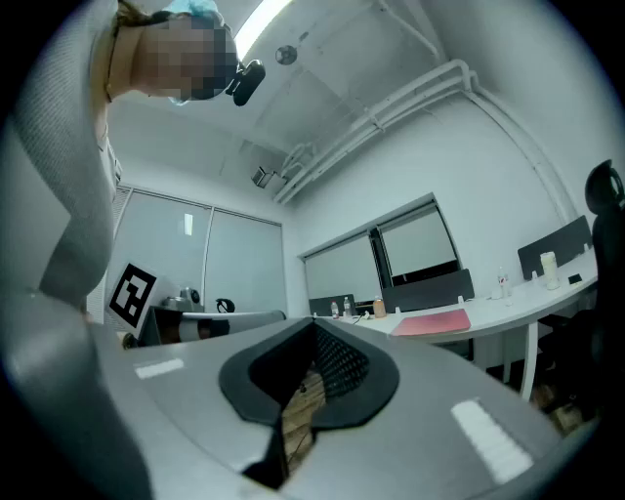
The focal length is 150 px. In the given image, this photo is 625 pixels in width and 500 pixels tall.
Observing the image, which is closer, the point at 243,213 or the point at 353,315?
the point at 353,315

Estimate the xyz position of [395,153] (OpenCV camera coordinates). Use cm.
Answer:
(94.3, -109.5, 145.5)

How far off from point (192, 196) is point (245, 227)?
895 mm

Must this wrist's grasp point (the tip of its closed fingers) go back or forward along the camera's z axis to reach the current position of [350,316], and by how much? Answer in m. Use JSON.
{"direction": "forward", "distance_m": 1.395}

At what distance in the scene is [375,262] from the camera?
1644 mm

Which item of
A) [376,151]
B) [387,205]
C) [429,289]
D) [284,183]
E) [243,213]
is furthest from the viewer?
[284,183]

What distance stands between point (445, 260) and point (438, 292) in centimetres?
38.8

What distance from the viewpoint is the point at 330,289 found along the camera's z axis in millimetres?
2065

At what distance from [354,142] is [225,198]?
6.564ft

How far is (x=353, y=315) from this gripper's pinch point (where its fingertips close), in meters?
1.63

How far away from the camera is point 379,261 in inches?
65.88

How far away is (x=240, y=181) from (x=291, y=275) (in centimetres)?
184.8

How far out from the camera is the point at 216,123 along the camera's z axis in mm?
1807

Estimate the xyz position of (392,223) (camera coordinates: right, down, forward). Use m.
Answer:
(0.881, -0.263, 1.572)

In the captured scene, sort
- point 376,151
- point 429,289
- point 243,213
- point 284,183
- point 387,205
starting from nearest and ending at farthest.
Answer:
1. point 429,289
2. point 387,205
3. point 376,151
4. point 243,213
5. point 284,183

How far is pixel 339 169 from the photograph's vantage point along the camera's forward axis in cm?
210.0

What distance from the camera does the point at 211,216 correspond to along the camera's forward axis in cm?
177.0

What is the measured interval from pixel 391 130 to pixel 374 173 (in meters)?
0.68

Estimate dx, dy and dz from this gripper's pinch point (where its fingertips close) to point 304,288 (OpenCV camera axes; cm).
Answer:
(-18.2, 66.3, 230.3)

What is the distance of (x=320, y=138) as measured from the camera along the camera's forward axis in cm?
204.6

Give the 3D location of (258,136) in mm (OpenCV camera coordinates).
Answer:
(-1017, -1955, 2166)

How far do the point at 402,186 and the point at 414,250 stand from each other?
692 mm

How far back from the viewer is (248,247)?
2028mm

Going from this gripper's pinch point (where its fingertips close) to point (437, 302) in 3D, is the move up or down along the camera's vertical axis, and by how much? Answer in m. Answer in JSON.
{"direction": "down", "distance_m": 0.405}

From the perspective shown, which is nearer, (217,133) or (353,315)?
(353,315)

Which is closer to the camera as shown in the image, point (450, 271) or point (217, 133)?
point (450, 271)

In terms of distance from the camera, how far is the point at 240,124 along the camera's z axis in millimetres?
1917
